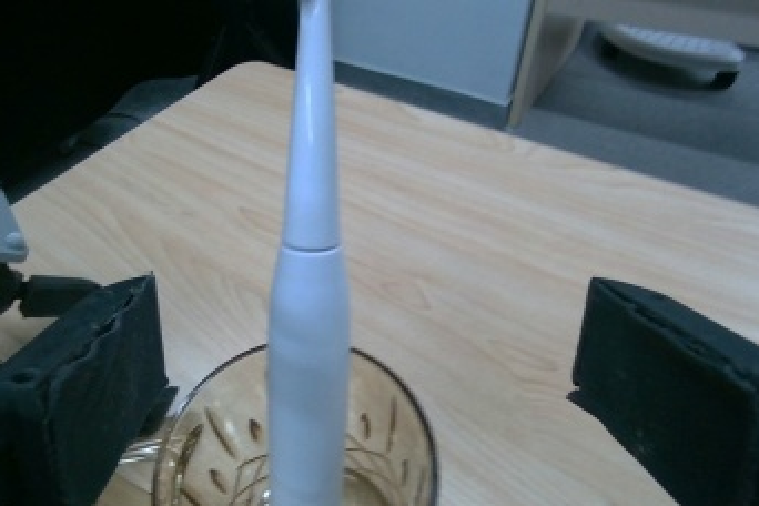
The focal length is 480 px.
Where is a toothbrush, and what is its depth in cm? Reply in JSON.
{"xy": [307, 327], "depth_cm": 12.7}
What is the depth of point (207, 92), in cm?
47.2
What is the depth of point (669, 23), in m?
1.008
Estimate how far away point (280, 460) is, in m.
0.150
